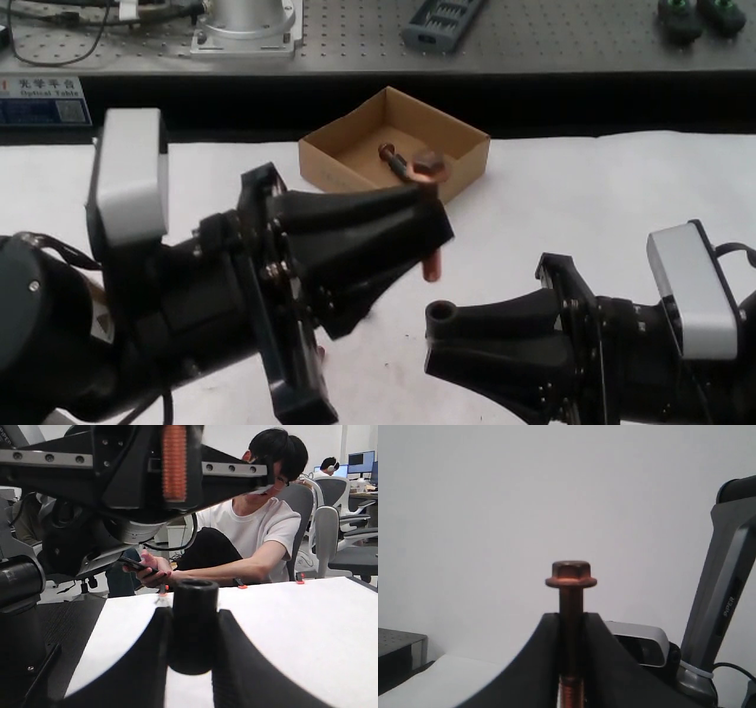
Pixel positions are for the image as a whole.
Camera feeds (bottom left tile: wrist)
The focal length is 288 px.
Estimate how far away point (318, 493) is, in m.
1.84
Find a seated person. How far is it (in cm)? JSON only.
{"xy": [251, 536], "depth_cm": 95.6}
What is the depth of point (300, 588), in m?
0.69
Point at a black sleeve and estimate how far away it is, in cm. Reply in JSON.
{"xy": [192, 623], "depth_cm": 10.1}
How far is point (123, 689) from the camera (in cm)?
6.4
